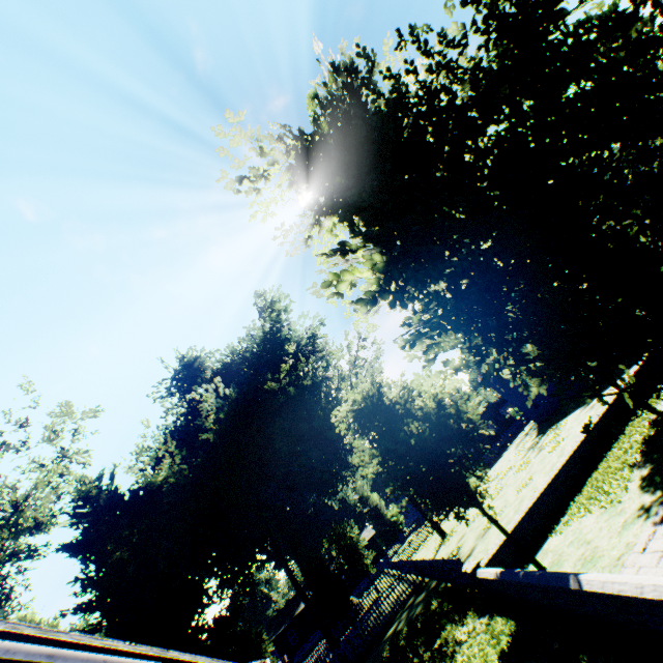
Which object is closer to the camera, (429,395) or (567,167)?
(567,167)

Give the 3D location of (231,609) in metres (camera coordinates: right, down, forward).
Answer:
(-8.36, 23.26, 27.72)

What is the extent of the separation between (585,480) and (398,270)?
12893mm

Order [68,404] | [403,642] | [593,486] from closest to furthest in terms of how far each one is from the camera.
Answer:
[593,486] < [403,642] < [68,404]

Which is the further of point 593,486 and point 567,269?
point 593,486

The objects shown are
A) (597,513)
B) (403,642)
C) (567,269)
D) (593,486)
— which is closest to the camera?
(567,269)

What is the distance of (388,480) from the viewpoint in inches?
404

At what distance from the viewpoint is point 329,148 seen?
4391mm

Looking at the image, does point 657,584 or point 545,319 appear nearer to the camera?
point 545,319

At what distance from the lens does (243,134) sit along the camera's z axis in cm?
453

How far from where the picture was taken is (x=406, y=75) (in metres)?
2.89

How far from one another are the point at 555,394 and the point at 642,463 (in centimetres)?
860

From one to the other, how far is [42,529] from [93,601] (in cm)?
907

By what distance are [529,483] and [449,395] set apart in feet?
37.6

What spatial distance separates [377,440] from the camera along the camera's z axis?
36.1 feet

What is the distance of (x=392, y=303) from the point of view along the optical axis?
3.59m

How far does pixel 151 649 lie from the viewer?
3959 millimetres

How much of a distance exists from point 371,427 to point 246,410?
19.5 m

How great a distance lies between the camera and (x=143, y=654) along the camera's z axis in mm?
3824

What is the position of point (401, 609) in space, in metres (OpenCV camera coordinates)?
(4.22, 16.79, 20.02)

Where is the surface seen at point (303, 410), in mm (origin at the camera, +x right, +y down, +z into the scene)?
(-2412, 6709, 28062)

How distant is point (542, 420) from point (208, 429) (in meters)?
37.8

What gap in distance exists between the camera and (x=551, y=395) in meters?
4.07
